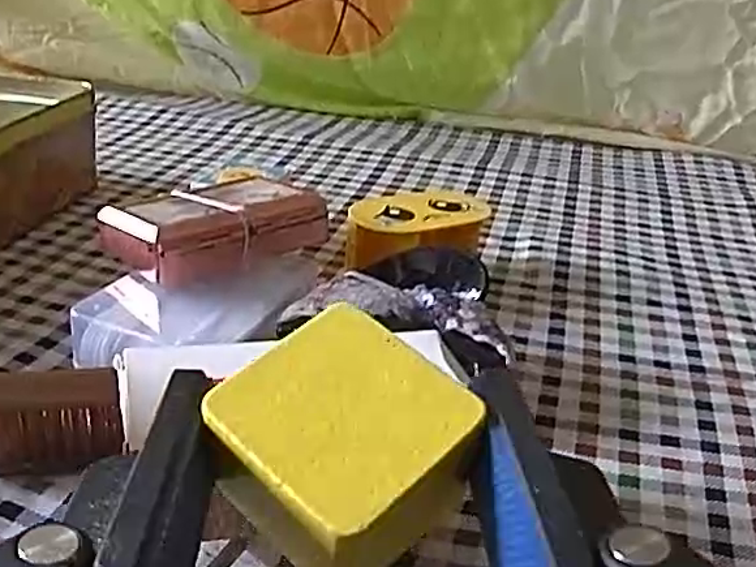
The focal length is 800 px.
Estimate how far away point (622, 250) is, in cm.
36.4
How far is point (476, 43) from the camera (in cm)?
51.4
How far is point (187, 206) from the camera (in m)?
0.274
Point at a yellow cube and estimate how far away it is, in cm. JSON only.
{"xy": [352, 437], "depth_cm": 10.0}
